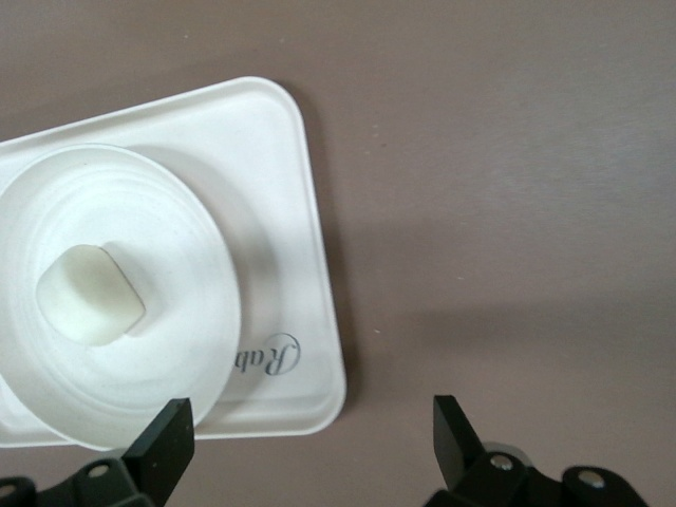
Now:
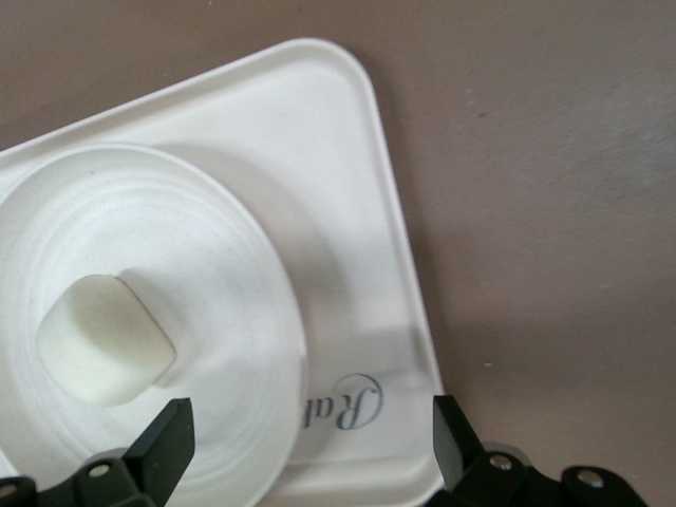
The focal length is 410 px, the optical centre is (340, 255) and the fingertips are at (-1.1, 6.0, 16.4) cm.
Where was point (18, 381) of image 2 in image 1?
[16, 326]
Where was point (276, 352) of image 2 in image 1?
[221, 313]
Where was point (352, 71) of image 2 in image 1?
[288, 104]
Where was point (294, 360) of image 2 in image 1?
[234, 321]
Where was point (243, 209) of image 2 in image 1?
[200, 204]
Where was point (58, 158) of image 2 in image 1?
[59, 152]
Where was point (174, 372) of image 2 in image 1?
[143, 324]
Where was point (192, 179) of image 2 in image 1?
[163, 176]
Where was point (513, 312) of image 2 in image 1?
[397, 293]
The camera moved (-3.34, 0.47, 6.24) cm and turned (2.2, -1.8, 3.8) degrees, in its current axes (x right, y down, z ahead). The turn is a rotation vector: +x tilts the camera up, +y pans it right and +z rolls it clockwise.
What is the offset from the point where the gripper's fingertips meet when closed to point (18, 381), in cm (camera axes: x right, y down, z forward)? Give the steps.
Same point in image 1: (16, 326)
Lens distortion: small
With the camera's turn undone = (16, 326) rotated by (-2.2, 1.8, -3.8) degrees = (40, 361)
Disparity in x = 40 - 18 = 22 px
Pixels from centre = 40 - 340 = -300 px
Depth = (focal length * move right - pixels from centre * move ahead) / disparity = (410 * (-3.34) - (-300) * 6.24) / 22 = (-1369.4 - (-1872)) / 22 = 502.6 / 22 = 22.8 cm
Right of the camera ~ -18.2 cm
Down from the camera ~ 7.1 cm
From the fingertips = (right, down, depth) - fingertips = (-18.2, 7.1, 22.8) - (-1.1, 6.0, 16.4) = (-17.1, 1.1, 6.4) cm
If I closed now, would that point be between the fingertips? no
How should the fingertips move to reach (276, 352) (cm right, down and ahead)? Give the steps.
Same point in image 1: (221, 313)
Lens distortion: small
With the camera's turn undone = (221, 313) rotated by (-2.2, 1.8, -3.8) degrees = (239, 336)
Disparity in x = 239 - 276 = -37 px
Pixels from centre = 239 - 340 = -101 px
Depth = (focal length * move right - pixels from centre * move ahead) / disparity = (410 * (-3.34) - (-101) * 6.24) / (-37) = (-1369.4 - (-630.24)) / (-37) = -739.16 / (-37) = 20.0 cm
Right of the camera = (x - centre x) * depth / focal length = (276 - 340) * 20.0 / 410 = -3.1 cm
Down from the camera = (y - centre y) * depth / focal length = (352 - 255) * 20.0 / 410 = 4.7 cm
From the fingertips = (right, down, depth) - fingertips = (-3.1, 4.7, 20.0) - (-1.1, 6.0, 16.4) = (-2.0, -1.3, 3.6) cm
If I closed now, would that point be between the fingertips? no
